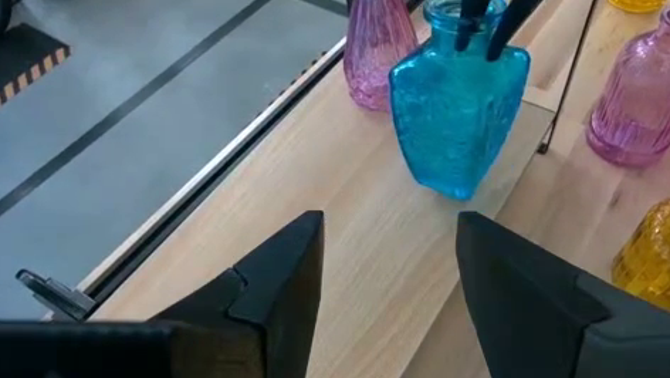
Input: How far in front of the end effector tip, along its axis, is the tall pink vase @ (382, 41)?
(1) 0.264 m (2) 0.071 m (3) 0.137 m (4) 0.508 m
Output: (1) 0.264 m
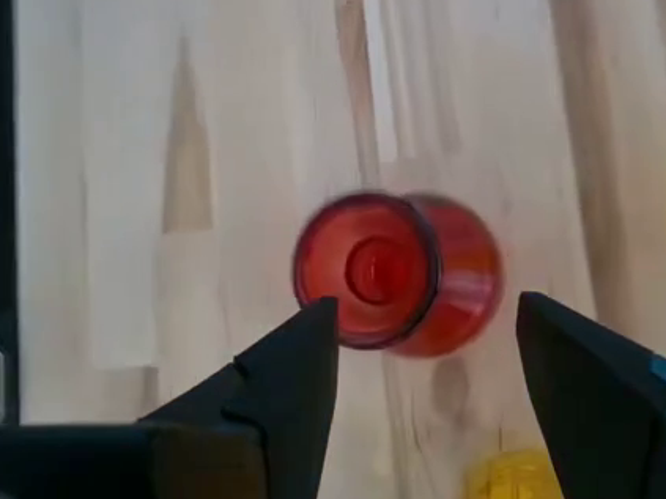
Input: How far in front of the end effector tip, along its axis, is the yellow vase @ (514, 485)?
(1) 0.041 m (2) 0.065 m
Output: (2) 0.065 m
